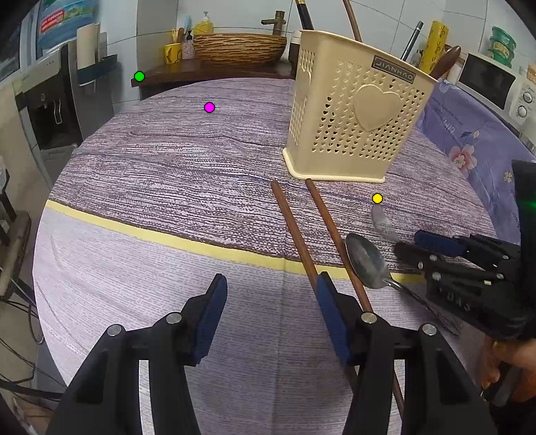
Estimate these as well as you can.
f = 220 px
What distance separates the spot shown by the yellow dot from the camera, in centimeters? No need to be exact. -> 23
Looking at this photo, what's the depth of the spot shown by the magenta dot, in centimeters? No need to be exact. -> 34
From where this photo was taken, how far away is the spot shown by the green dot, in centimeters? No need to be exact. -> 59
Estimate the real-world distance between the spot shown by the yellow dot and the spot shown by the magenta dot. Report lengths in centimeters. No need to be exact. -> 31
